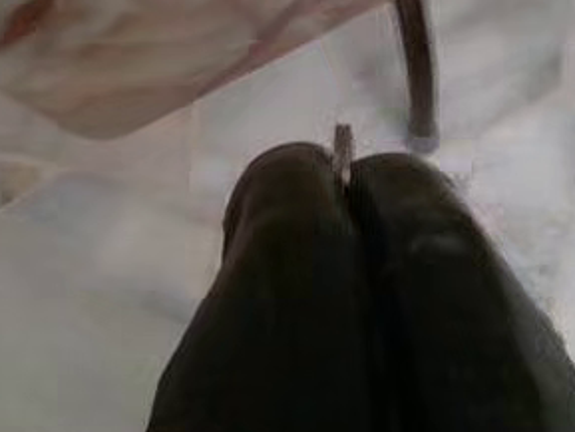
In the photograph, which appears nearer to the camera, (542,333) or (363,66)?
(542,333)

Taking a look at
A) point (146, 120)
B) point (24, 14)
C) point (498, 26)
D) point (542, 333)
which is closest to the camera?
point (542, 333)

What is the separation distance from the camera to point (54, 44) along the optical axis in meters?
0.320

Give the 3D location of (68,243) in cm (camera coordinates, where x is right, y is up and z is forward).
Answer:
(-18.9, -2.2, 69.8)

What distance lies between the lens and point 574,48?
65.9 cm

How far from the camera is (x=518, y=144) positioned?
0.659 m

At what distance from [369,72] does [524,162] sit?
0.494 ft

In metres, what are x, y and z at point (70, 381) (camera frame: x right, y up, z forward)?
(-0.180, -0.134, 0.685)

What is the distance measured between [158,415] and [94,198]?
25.69 inches

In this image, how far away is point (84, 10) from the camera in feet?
1.006

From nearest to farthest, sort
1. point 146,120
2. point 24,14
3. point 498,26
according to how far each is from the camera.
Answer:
point 24,14 < point 146,120 < point 498,26

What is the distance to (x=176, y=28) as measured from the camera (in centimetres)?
35.5

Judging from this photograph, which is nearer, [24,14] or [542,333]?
[542,333]

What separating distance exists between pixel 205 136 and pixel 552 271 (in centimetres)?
31.0

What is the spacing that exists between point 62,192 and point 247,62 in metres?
0.331

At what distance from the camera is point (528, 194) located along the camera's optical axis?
655mm

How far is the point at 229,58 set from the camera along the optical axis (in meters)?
0.416

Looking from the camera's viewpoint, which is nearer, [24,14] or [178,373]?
[178,373]

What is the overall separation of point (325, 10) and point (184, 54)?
8.0 cm

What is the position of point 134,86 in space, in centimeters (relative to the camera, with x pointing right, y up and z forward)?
(-7.7, 6.5, 39.4)

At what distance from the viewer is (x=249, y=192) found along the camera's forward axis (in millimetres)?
89

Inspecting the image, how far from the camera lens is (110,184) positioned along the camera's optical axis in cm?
69.8

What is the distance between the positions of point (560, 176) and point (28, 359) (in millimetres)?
468
